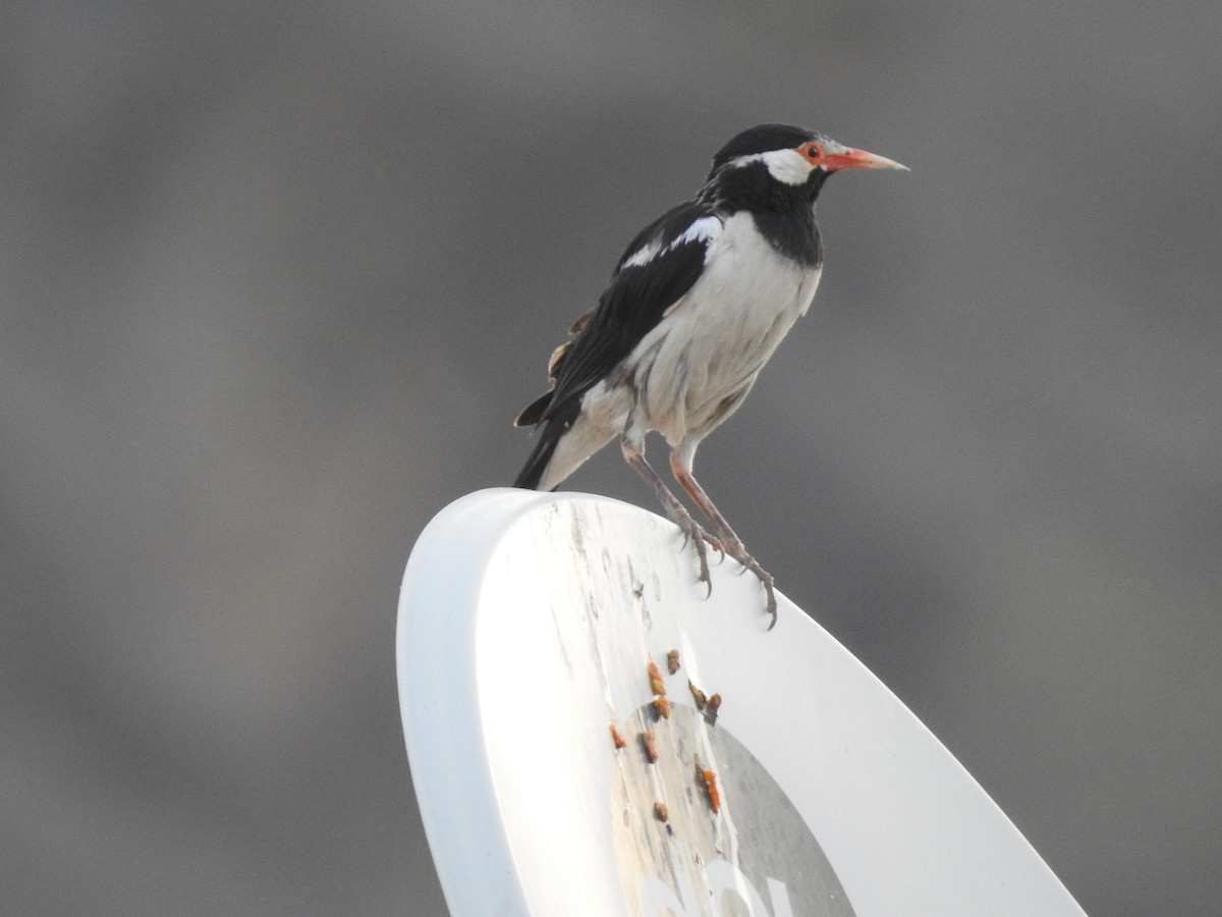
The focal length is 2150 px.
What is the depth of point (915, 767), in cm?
69.0
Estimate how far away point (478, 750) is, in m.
0.520
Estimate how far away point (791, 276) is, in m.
0.873
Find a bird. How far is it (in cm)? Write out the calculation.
Pixel: (695, 325)
Opposite edges: (555, 487), (804, 130)
Size in pixels = sqrt((804 - 555)**2 + (487 - 130)**2) = 435 px
Real size ~ 18.0 cm
Distance = focal length * real size / size in pixels = 2150 * 18.0 / 435 = 89.0 cm
